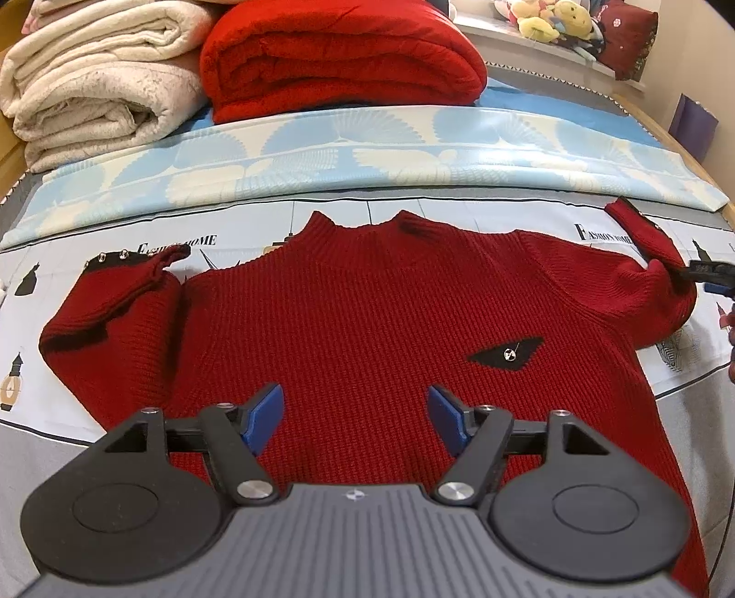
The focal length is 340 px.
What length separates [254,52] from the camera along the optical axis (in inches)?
17.74

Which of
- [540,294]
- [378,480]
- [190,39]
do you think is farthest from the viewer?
[190,39]

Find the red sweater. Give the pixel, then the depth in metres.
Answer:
[367, 313], 0.311 metres

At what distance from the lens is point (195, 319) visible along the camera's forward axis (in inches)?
11.93

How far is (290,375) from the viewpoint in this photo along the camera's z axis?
27.5 centimetres

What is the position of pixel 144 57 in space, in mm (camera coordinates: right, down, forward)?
(-421, -492, 429)

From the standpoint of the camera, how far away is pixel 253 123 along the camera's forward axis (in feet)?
1.811

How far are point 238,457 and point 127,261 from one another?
0.334m

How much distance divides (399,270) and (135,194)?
43.1cm

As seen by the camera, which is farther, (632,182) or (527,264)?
(632,182)

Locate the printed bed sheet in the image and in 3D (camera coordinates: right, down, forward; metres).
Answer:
[551,221], at (0.273, -0.125, 0.419)

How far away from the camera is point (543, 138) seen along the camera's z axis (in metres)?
0.554

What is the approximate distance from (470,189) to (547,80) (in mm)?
898

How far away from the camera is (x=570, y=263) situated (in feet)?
1.136

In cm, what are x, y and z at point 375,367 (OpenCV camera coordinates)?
(1.3, 4.8, 28.2)

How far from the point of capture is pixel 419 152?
0.488m

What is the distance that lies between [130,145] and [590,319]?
819mm

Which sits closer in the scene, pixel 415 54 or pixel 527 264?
pixel 527 264

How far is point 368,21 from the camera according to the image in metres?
0.421
